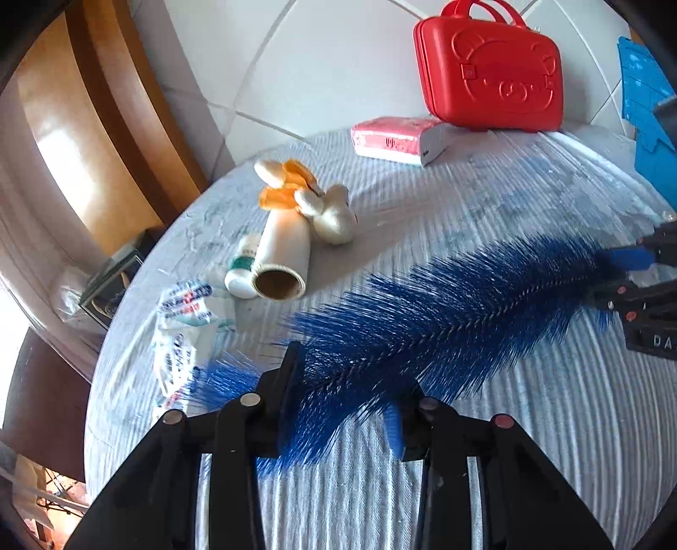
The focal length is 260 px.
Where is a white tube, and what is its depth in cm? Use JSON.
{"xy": [283, 254], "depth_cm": 19.7}
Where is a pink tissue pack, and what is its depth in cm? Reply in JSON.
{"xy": [391, 138], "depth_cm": 30.5}
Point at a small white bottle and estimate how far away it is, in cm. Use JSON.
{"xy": [238, 277], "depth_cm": 21.1}
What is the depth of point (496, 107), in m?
0.309
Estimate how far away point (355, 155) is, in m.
0.388
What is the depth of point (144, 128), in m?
0.374
